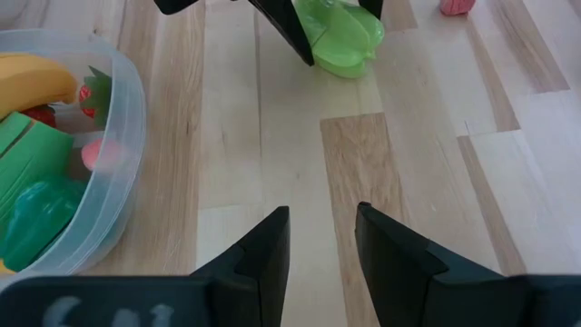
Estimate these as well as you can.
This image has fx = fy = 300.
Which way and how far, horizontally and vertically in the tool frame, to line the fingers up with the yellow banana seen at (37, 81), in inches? left 6.7 in / up 1.7 in
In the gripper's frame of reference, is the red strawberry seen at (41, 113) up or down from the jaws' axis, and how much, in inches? up 0.9 in
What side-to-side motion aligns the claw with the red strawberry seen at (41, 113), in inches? left 7.2 in
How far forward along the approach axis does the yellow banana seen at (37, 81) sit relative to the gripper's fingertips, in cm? roughly 9.3 cm
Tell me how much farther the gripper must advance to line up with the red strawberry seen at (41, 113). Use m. roughly 0.101 m
